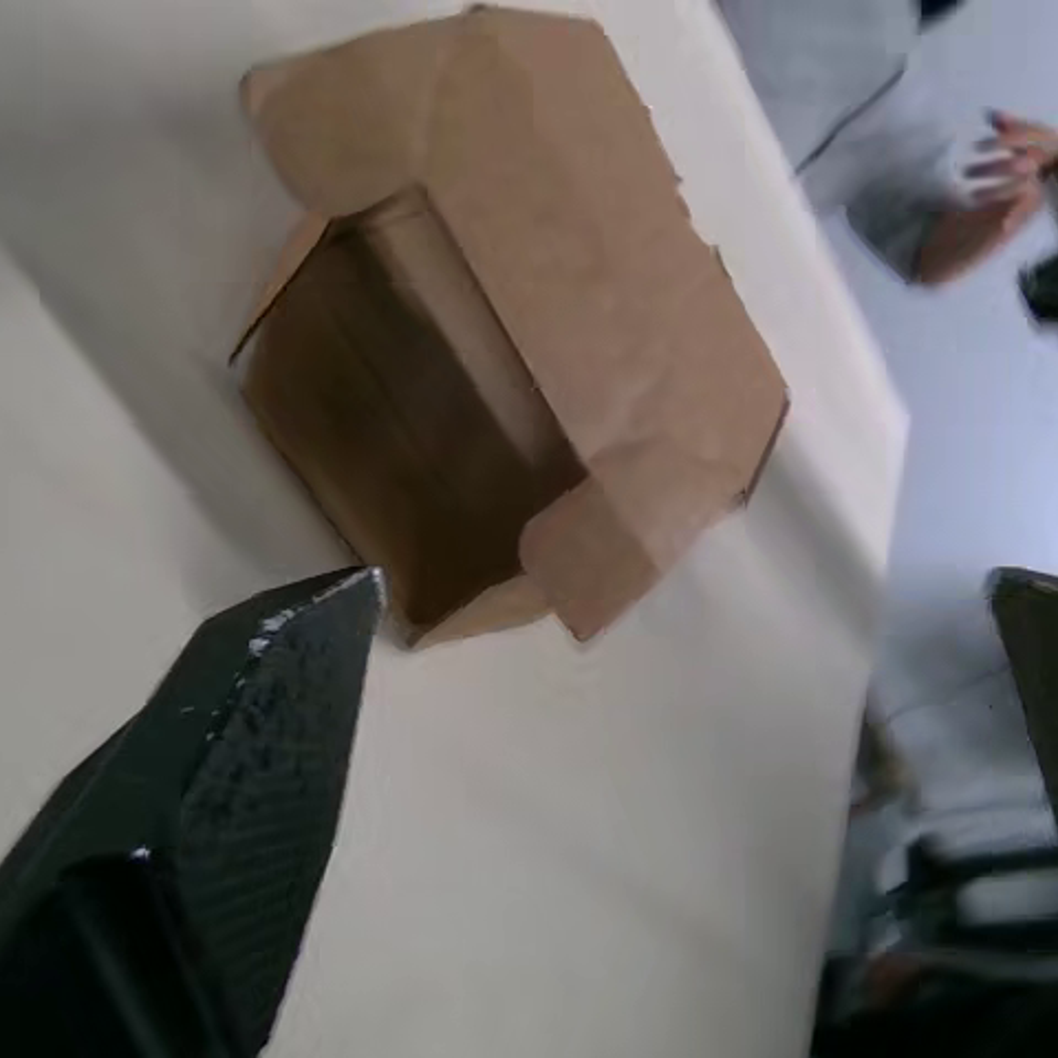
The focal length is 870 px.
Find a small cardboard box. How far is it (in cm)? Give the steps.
Location: (527, 353)
Edge pixels: (341, 47), (625, 610)
Span in pixels = sqrt((625 - 341)^2 + (610 - 47)^2) = 631 px
Real span ≈ 11.4 cm
Depth = focal length * real span / span in pixels = 870 * 11.4 / 631 = 15.7 cm
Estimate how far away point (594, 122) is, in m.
0.20
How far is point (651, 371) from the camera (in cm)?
18.7
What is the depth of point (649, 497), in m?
0.17
